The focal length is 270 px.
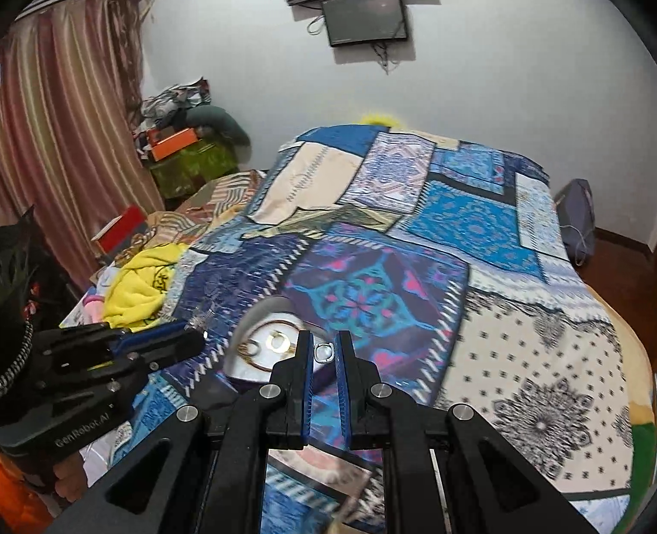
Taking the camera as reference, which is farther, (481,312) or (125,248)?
(125,248)

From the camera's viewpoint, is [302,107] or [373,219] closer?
[373,219]

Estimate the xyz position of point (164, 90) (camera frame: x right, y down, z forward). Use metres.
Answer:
(-1.062, -1.178, 1.209)

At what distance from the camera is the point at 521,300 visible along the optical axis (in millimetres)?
242

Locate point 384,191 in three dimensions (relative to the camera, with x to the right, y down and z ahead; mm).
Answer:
(126, -168, 569)

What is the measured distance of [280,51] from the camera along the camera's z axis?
1.121 metres

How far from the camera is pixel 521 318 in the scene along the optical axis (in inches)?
8.66

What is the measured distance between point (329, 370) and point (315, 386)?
18 mm

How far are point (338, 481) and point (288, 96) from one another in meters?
1.672

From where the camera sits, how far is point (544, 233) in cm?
42.5

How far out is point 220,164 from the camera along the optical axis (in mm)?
1575

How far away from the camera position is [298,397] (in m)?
0.075

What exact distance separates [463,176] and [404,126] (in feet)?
2.861

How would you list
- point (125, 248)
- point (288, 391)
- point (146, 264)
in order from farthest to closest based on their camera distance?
point (125, 248) > point (146, 264) > point (288, 391)

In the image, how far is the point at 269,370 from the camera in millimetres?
215

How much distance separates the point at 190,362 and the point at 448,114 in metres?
1.448

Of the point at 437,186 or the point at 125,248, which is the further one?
the point at 125,248

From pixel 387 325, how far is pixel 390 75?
1343mm

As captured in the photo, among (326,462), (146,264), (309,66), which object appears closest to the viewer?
(326,462)

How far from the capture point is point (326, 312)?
0.277 m

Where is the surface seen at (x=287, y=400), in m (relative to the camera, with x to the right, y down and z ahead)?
(-0.012, 0.041, 0.074)

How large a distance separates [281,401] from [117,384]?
0.268 feet

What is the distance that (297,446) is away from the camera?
6.4 centimetres
